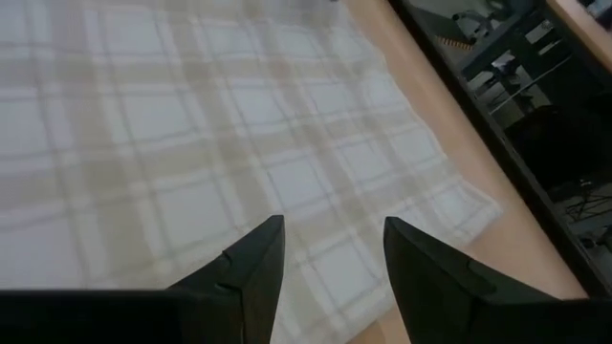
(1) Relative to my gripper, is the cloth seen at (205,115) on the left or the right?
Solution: I'd say left.
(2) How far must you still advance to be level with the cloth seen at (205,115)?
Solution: About 131 millimetres along the axis.
